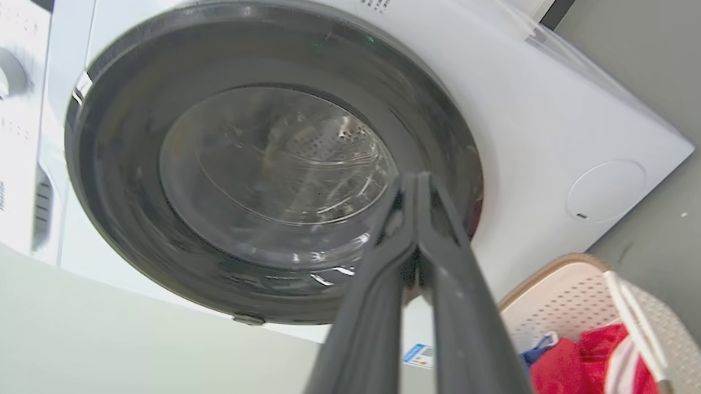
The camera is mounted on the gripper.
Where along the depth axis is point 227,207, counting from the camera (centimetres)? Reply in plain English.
From where the picture was taken, point 227,207 is about 62.6 centimetres away.
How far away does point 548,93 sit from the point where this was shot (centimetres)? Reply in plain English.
The range from the camera to point 548,93 is 43.1 centimetres.
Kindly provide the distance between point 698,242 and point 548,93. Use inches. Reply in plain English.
The distance of point 698,242 from point 548,93 is about 11.2 inches.
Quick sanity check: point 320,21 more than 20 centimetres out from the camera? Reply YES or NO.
YES.
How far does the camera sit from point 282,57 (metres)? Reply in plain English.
Measured from the camera, point 282,57 is 0.393 metres away.
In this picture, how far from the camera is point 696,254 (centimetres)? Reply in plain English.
Looking through the camera, point 696,254 is about 45.8 centimetres away.
